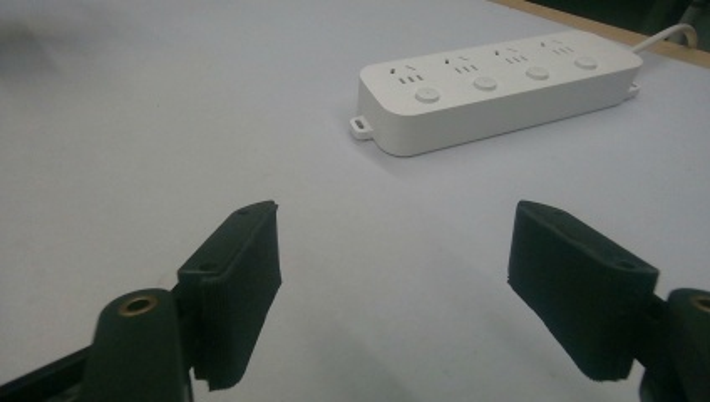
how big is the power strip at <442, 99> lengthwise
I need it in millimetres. 200 millimetres
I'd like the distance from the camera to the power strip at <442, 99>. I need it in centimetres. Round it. 22 centimetres
